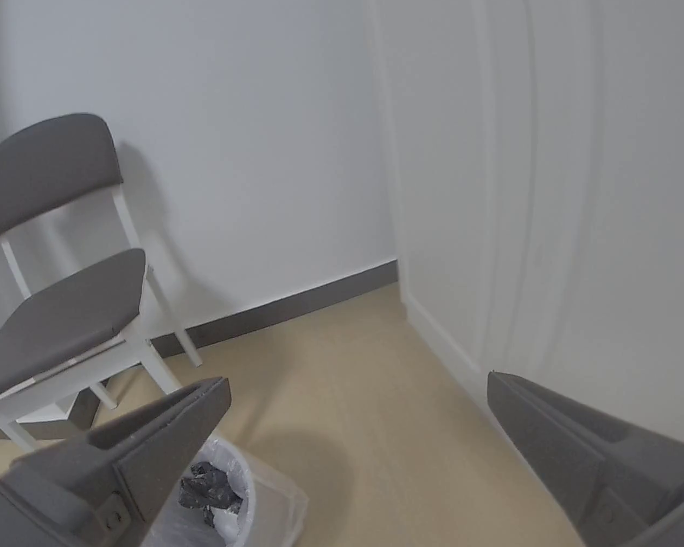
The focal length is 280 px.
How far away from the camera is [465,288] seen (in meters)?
0.47

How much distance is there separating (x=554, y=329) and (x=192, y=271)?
886 millimetres

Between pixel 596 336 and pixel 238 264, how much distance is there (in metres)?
0.85

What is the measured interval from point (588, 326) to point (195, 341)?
1029 mm

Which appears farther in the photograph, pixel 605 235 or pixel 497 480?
pixel 497 480

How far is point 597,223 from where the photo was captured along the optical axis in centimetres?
19.9

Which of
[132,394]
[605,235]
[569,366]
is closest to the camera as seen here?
[605,235]

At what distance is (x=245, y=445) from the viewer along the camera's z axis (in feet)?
1.99

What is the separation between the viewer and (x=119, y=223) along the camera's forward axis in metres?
0.67

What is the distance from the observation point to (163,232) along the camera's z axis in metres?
0.73

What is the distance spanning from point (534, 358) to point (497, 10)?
1.422ft

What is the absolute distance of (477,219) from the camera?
372 mm

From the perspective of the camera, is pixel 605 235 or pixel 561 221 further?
pixel 561 221

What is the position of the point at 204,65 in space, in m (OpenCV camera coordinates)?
(-0.358, -0.513, 0.554)

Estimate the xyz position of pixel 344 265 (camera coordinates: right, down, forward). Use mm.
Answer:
(10, -26, 962)

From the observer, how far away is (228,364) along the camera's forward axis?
846 millimetres

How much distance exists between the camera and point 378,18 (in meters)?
0.39

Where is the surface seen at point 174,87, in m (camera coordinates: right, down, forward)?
(-0.433, -0.459, 0.558)

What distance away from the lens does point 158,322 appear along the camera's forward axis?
2.744 feet

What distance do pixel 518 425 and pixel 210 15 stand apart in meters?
0.89

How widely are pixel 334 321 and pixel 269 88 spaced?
2.394ft

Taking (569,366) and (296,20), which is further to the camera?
(296,20)

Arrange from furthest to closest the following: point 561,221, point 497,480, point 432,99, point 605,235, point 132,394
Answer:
1. point 132,394
2. point 497,480
3. point 432,99
4. point 561,221
5. point 605,235
